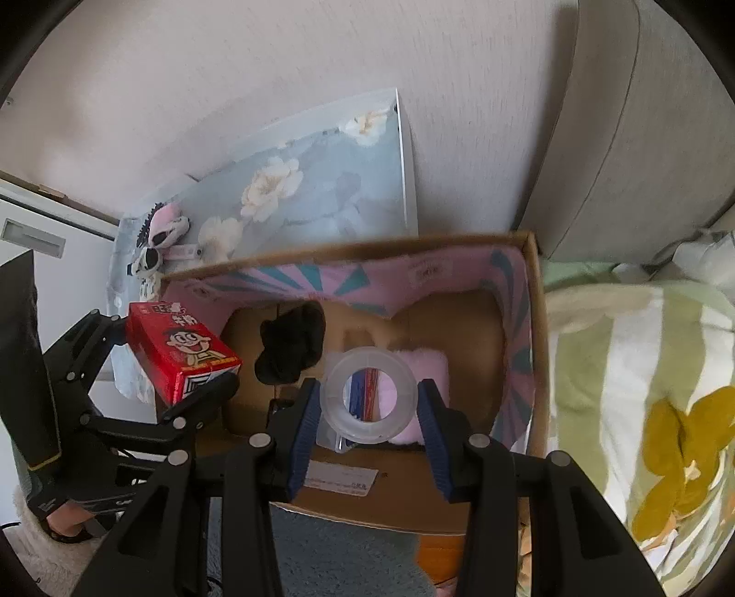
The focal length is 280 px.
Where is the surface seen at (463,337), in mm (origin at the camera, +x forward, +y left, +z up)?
(212, -75, -21)

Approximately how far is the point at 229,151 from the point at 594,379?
0.57m

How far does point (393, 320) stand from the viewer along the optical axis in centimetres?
23.4

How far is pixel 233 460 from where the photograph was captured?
66 millimetres

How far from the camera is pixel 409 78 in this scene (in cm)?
21.7

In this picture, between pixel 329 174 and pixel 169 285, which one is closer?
pixel 169 285

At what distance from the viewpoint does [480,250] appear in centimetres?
14.6

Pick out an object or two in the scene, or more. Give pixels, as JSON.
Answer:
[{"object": "fluffy cream sleeve cuff", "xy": [34, 547]}]

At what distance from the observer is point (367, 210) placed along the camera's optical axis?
0.27 metres

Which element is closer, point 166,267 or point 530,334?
point 530,334

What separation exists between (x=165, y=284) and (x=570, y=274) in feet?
1.78

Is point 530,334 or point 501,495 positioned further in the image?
point 530,334

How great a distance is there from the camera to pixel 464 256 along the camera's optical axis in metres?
0.15

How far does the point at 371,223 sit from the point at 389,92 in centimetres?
15.7

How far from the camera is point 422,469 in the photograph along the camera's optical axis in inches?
6.70

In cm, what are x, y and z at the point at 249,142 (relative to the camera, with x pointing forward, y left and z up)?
(32.2, 16.6, 23.9)

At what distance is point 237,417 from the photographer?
26.9 cm

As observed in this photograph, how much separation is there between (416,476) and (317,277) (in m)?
0.15
